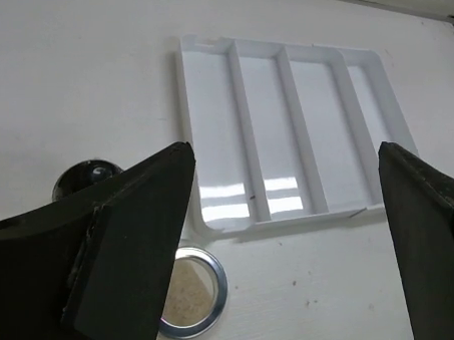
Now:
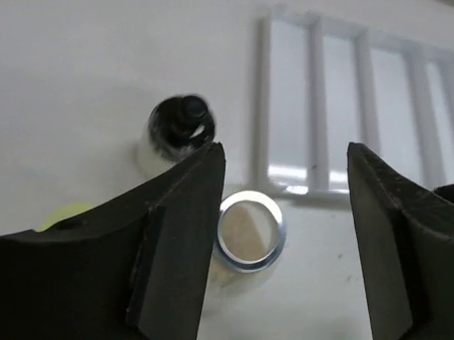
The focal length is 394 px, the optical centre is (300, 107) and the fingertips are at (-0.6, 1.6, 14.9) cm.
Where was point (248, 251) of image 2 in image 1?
[186, 313]
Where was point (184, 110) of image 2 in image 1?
[89, 180]
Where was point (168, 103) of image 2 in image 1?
[69, 175]
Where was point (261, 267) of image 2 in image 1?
[204, 329]
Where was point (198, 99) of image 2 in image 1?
[105, 163]
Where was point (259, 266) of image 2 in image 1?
[202, 328]
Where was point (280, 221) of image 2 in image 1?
[217, 270]
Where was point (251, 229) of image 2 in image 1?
[187, 288]
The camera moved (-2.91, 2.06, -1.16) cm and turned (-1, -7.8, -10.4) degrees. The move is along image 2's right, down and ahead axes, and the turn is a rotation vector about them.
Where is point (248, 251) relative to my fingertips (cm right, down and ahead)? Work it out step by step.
Match in image 1: (186, 313)
Lens distortion: small
Without the rotation = (186, 313) rotated by (1, 7.8, 10.4) degrees = (210, 279)
Disparity in x = 210 - 248 = -38 px
Pixels from centre = 210 - 300 = -90 px
Depth = (focal length * move right - pixels from centre * move ahead) / disparity = (394 * (-2.91) - (-90) * (-1.16)) / (-38) = (-1146.54 - 104.4) / (-38) = -1250.94 / (-38) = 32.9 cm
Right of the camera = (x - centre x) * depth / focal length = (248 - 300) * 32.9 / 394 = -4.3 cm
Down from the camera = (y - centre y) * depth / focal length = (251 - 107) * 32.9 / 394 = 12.0 cm
Offset = (right, down, depth) - fingertips = (-4.3, 12.0, 32.9) - (-0.6, 1.6, 14.9) = (-3.7, 10.4, 18.0) cm
Between the fingers? no
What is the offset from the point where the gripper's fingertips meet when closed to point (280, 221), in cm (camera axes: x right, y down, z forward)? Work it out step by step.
Match in image 1: (217, 270)
Lens distortion: small
Without the rotation = (217, 270) rotated by (1, 7.8, 10.4) degrees = (245, 246)
Disparity in x = 245 - 280 = -35 px
Pixels from centre = 245 - 300 = -55 px
Depth = (focal length * move right - pixels from centre * move ahead) / disparity = (394 * (-2.91) - (-55) * (-1.16)) / (-35) = (-1146.54 - 63.8) / (-35) = -1210.34 / (-35) = 34.6 cm
Right of the camera = (x - centre x) * depth / focal length = (280 - 300) * 34.6 / 394 = -1.8 cm
Down from the camera = (y - centre y) * depth / focal length = (221 - 107) * 34.6 / 394 = 10.0 cm
Offset = (right, down, depth) - fingertips = (-1.8, 10.0, 34.6) - (-0.6, 1.6, 14.9) = (-1.2, 8.4, 19.7) cm
Between the fingers? no
